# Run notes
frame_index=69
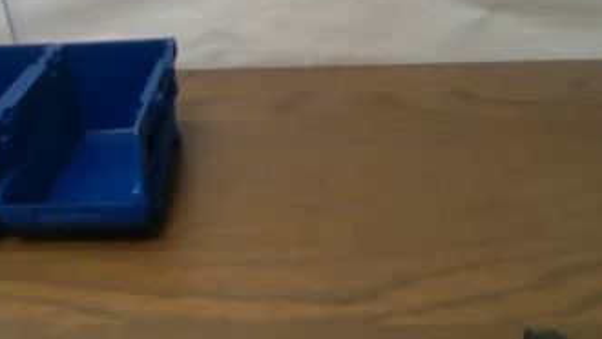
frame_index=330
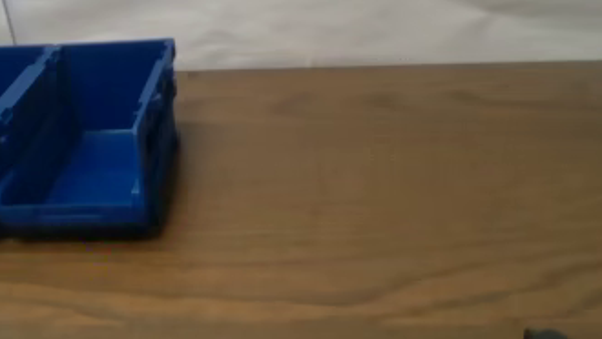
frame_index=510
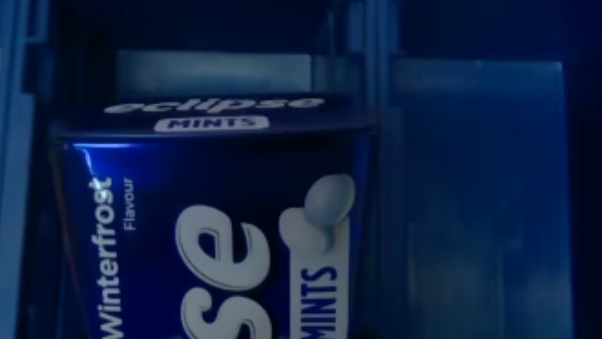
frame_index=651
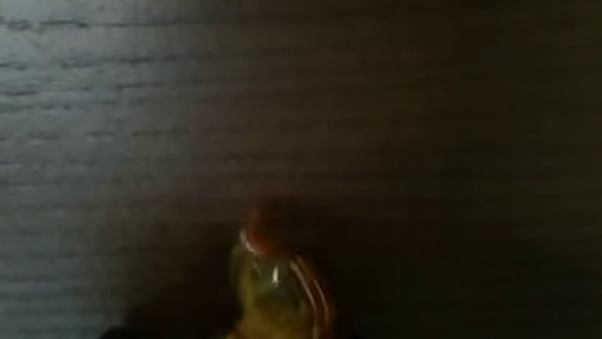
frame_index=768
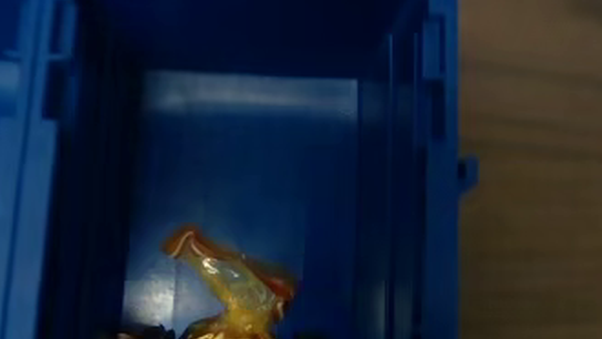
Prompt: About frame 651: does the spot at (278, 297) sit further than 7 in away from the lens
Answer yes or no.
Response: No

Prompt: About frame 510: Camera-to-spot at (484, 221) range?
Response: Approximately 9.8 in

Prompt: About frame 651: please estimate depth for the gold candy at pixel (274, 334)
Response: Approximately 3.3 in

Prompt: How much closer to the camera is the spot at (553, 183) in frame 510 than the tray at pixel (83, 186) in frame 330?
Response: 6.8 in

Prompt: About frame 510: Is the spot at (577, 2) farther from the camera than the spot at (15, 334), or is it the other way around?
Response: The spot at (577, 2)

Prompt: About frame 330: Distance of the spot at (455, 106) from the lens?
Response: Approximately 21.2 in

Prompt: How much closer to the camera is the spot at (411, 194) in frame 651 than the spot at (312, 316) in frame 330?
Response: 9.3 in

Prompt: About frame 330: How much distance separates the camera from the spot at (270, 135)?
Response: Approximately 19.5 in

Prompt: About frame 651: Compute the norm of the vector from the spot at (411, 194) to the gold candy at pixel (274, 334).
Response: Approximately 1.2 in

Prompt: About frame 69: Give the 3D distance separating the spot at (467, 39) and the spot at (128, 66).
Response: Approximately 13.0 in

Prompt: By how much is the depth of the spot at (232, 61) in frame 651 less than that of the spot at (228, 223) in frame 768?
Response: 5.1 in

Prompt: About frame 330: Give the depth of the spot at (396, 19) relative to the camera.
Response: Approximately 22.7 in

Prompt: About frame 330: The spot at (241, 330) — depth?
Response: Approximately 12.6 in

